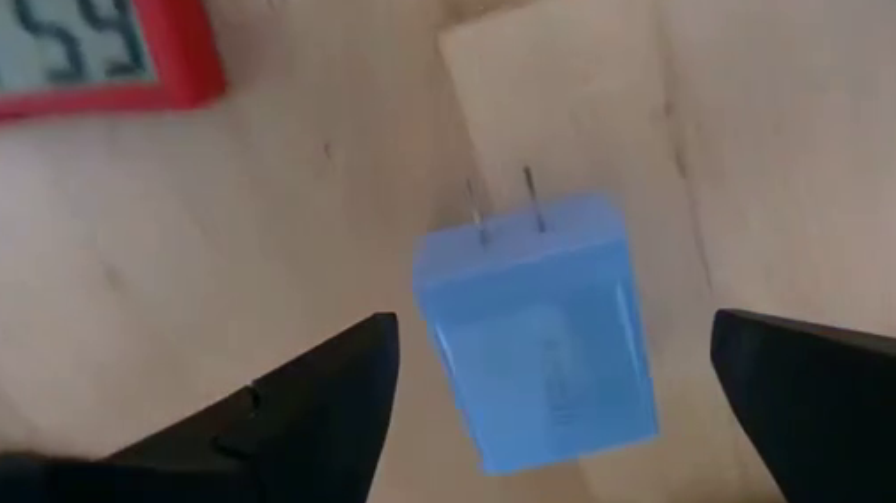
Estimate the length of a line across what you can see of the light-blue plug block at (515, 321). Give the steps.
Actual size ~ 3.9 cm
Edges: (435, 341), (636, 292)
Size in pixels = sqrt((636 - 435)**2 + (341 - 292)**2) = 207 px
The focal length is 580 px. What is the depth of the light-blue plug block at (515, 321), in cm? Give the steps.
Distance from the camera = focal length * actual size / size in pixels = 580 * 3.9 / 207 = 10.9 cm
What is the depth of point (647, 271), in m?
0.15
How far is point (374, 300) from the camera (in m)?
0.15
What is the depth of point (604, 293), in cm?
10.8
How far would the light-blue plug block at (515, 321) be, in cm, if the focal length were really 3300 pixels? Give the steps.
Distance from the camera = focal length * actual size / size in pixels = 3300 * 3.9 / 207 = 62.2 cm
